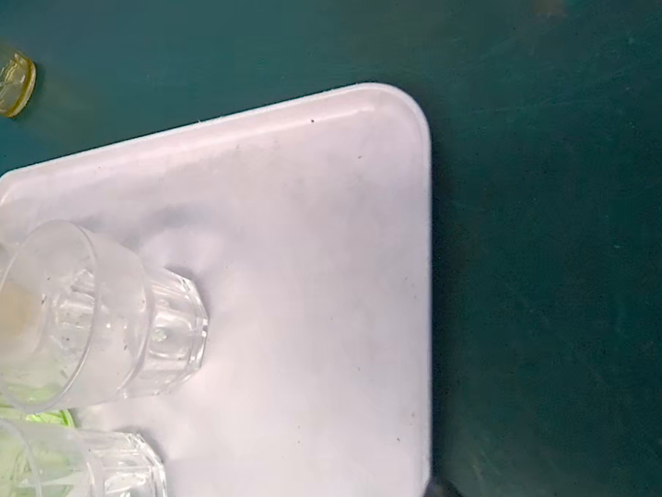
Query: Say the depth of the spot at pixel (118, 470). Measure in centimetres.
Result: 23.6 centimetres
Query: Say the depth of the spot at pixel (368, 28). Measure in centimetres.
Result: 27.9 centimetres
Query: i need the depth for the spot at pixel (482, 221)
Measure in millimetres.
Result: 236 millimetres
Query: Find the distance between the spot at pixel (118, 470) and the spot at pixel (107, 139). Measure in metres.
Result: 0.230 metres
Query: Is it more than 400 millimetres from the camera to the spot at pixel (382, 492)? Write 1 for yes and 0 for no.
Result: 0
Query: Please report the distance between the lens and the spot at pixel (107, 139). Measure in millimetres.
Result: 352 millimetres
